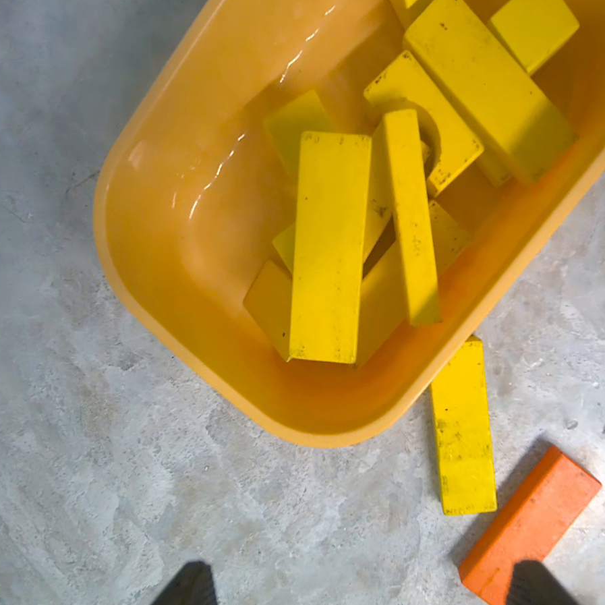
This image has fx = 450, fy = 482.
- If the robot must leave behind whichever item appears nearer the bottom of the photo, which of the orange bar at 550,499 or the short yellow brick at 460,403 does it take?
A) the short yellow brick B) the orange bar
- A
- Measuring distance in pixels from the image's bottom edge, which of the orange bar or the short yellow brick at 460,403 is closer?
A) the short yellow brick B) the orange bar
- B
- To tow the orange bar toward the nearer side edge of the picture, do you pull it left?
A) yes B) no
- B
